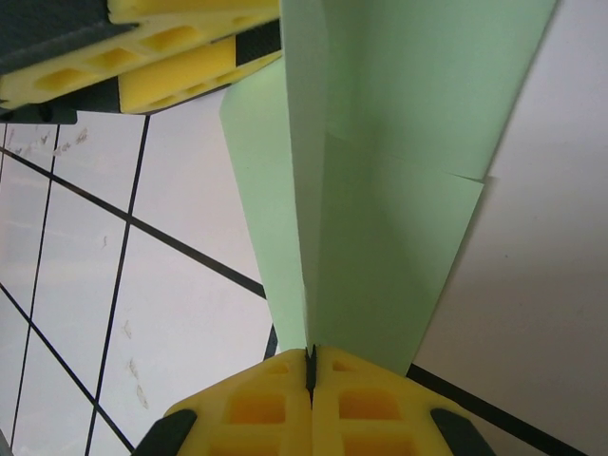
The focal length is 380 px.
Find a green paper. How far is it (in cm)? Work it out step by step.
Position in the image: (254, 104)
Endpoints: (251, 76), (271, 315)
Size in pixels = sqrt((271 - 251)^2 + (315 - 76)^2) = 240 px
True size: about 8.1 cm
Depth = focal length * true size / size in pixels = 380 * 8.1 / 240 = 12.8 cm
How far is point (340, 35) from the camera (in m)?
0.11
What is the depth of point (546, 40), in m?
0.08
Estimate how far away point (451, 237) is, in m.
0.09
